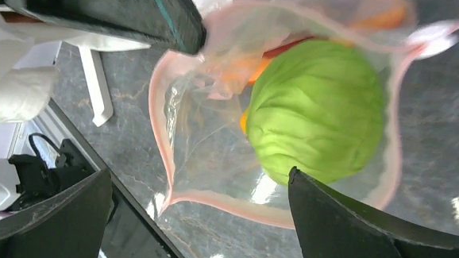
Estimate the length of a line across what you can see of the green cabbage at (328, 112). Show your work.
Physical size ≈ 8.2 cm
Edges: (248, 112), (383, 112)
Size in the image = 383 − 248 = 135 px
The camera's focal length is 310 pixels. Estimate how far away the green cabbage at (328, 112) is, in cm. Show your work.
Depth = focal length × physical size / size in the image = 310 × 8.2 / 135 = 18.8 cm
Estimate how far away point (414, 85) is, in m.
0.28
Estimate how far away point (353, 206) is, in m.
0.10
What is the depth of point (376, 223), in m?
0.08
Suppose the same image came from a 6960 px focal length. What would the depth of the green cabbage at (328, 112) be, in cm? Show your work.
Depth = focal length × physical size / size in the image = 6960 × 8.2 / 135 = 422.8 cm
